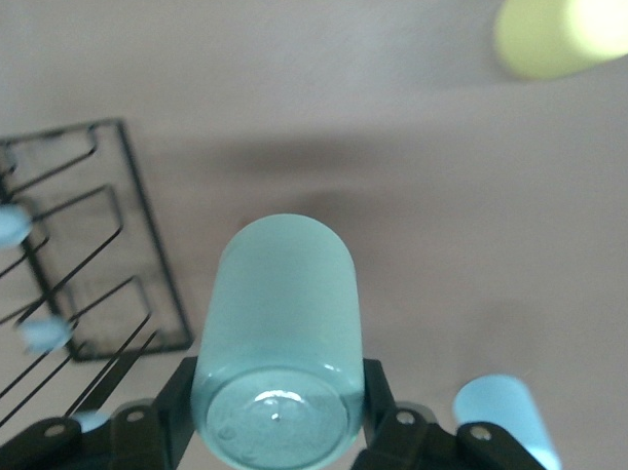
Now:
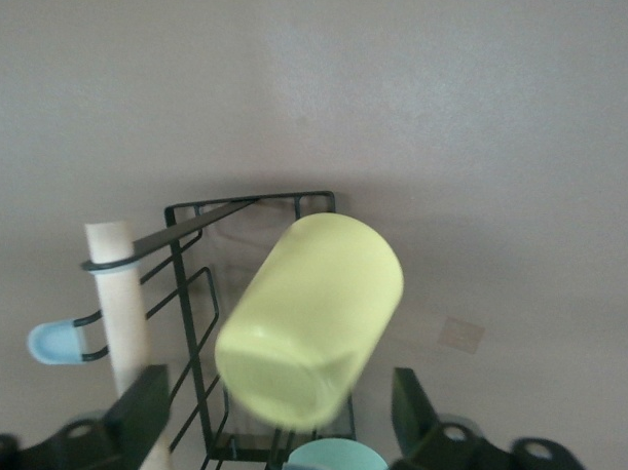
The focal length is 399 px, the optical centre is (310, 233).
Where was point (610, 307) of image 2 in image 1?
[364, 194]
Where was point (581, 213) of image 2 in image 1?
[325, 116]
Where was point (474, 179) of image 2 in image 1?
[233, 95]
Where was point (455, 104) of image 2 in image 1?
[203, 28]
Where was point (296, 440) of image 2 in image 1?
[144, 340]
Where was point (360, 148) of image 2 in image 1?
[133, 78]
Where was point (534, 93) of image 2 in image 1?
[266, 12]
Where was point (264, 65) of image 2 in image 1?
[31, 6]
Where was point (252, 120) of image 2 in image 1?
[35, 61]
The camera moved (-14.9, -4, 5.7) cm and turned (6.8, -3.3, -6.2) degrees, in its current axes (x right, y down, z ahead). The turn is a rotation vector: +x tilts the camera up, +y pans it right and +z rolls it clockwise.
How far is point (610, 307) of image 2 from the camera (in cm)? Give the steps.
In image 1: (364, 194)
Lens distortion: small
With the camera's turn undone = (364, 194) rotated by (-6.8, 3.3, 6.2) degrees = (389, 249)
Parallax in x = 389 - 610 = -221 px
Pixels from centre = 389 - 310 = 79 px
Depth = (focal length * move right - pixels from centre * move ahead) / parallax = (399 * (-14.9) - 79 * 5.7) / (-221) = (-5945.1 - 450.3) / (-221) = -6395.4 / (-221) = 28.9 cm
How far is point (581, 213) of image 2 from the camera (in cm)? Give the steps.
In image 1: (325, 116)
Lens distortion: small
With the camera's turn undone = (325, 116) rotated by (-6.8, 3.3, 6.2) degrees = (357, 169)
Parallax in x = 357 - 581 = -224 px
Pixels from centre = 357 - 310 = 47 px
Depth = (focal length * move right - pixels from centre * move ahead) / parallax = (399 * (-14.9) - 47 * 5.7) / (-224) = (-5945.1 - 267.9) / (-224) = -6213 / (-224) = 27.7 cm
